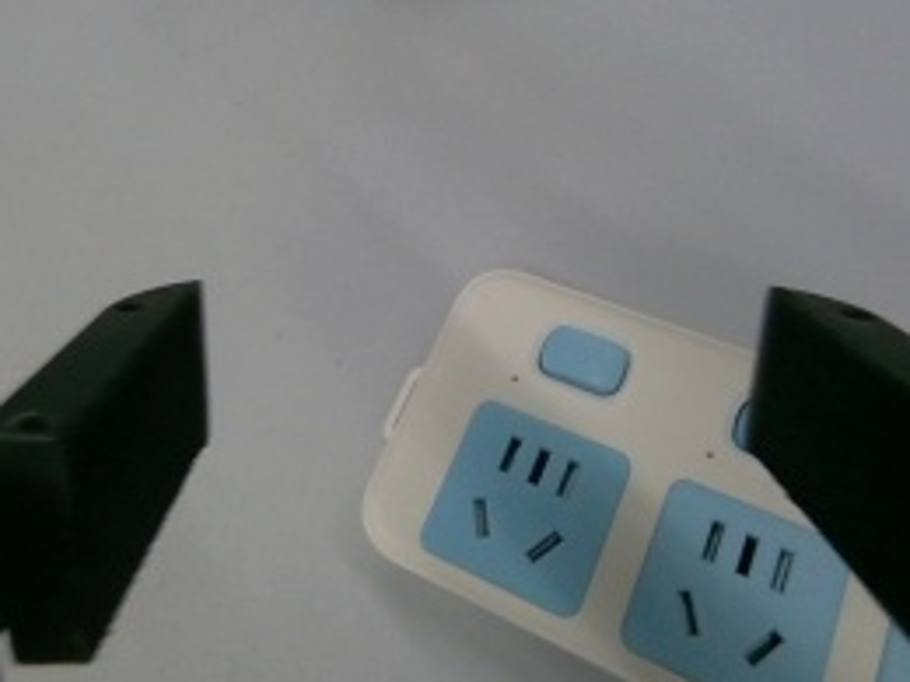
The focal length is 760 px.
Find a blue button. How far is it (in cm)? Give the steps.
Location: (586, 361)
Endpoints: (544, 343), (625, 376)
Size in the image = √((625 − 544)² + (376 − 343)²) = 87 px
True size ≈ 1.8 cm
Depth = focal length × true size / size in the image = 760 × 1.8 / 87 = 15.7 cm
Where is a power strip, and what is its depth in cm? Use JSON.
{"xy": [575, 501], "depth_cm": 15.1}
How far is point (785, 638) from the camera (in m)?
0.133
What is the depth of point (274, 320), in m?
0.214
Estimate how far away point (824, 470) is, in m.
0.084
